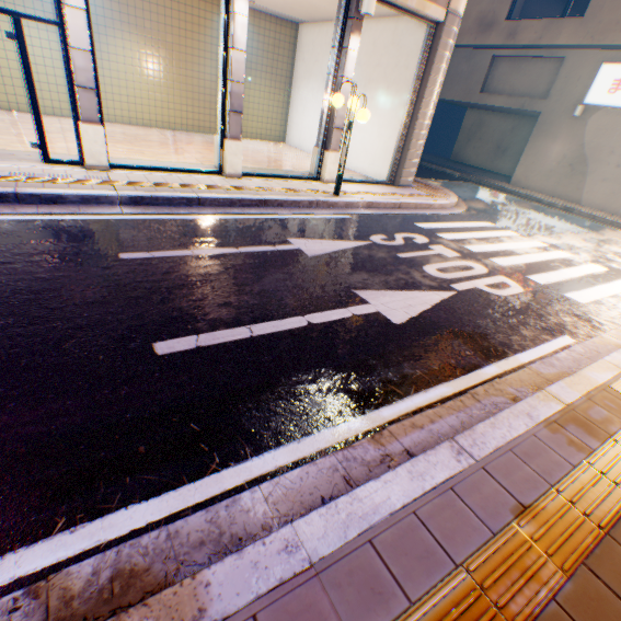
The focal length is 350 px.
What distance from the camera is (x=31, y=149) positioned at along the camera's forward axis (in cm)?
789

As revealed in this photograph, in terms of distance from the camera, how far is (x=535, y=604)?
1690 mm

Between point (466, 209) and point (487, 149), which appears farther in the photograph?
point (487, 149)

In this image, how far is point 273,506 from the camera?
2112 mm

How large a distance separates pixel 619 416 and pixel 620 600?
187cm

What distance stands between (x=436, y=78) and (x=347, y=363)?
10.4m

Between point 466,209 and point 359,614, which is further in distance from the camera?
point 466,209

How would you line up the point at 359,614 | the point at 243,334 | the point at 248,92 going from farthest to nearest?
the point at 248,92 > the point at 243,334 > the point at 359,614

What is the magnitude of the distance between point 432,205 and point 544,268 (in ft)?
13.3

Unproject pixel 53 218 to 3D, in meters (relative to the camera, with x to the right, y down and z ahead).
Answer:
(-3.87, -1.37, 5.36)

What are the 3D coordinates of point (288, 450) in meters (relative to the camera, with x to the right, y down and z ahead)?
(-0.16, 1.01, 2.49)

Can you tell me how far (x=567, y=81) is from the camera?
51.7ft

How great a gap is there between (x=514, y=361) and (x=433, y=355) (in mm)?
1018

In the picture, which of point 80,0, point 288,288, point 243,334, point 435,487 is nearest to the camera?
point 435,487

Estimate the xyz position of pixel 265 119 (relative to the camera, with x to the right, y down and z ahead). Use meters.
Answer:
(-1.97, -8.36, 15.74)

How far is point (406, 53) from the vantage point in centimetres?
1059

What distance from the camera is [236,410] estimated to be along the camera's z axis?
108 inches

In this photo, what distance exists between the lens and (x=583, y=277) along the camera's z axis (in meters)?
7.33

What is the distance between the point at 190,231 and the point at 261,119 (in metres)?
12.1

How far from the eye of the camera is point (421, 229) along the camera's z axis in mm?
8472

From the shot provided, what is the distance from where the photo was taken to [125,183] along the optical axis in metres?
6.82

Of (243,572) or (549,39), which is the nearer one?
(243,572)

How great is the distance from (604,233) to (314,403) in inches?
556
